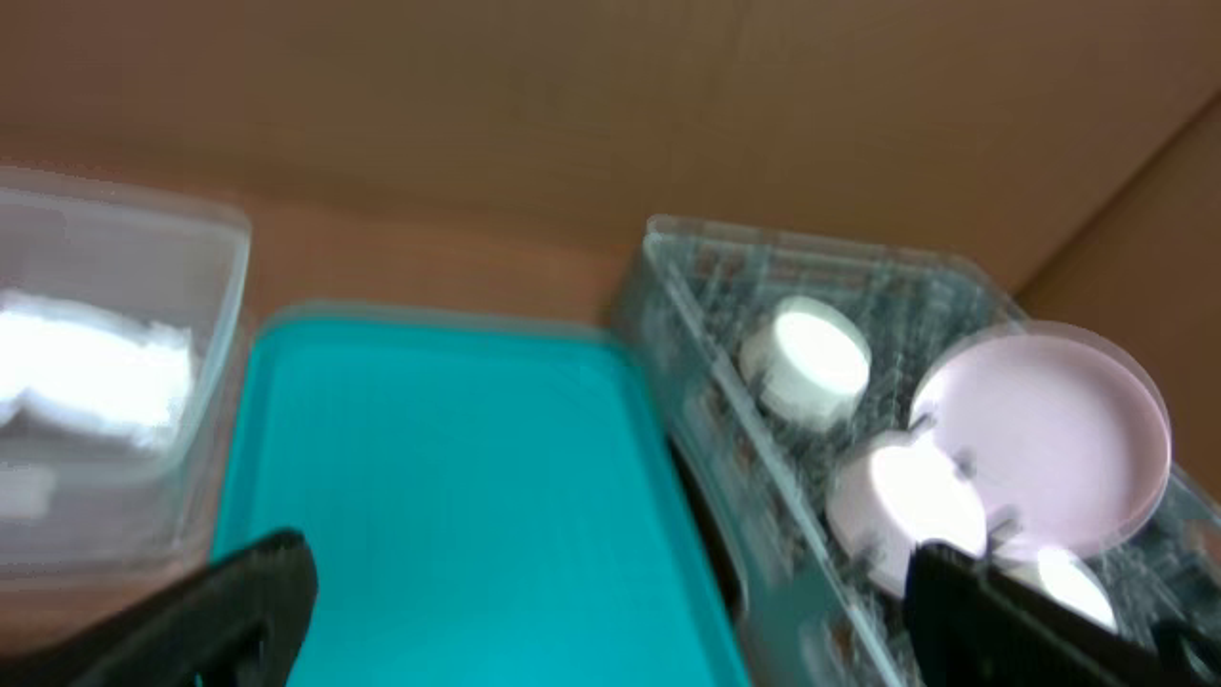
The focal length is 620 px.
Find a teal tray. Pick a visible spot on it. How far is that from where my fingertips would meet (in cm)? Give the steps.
Where the fingertips would meet: pixel (606, 564), depth: about 9.5 cm
Teal tray: pixel (451, 447), depth: about 44.3 cm
Ahead = object depth - fingertip depth = 44.3 - 9.5 = 34.8 cm
Right of the fingertips: about -11.4 cm
Down from the fingertips: about 3.9 cm
Total distance = sqrt(ahead^2 + right^2 + down^2) = sqrt(34.8^2 + (-11.4)^2 + 3.9^2) = 36.8 cm
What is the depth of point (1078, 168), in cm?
79.6
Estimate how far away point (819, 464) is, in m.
0.537
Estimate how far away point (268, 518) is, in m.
0.362
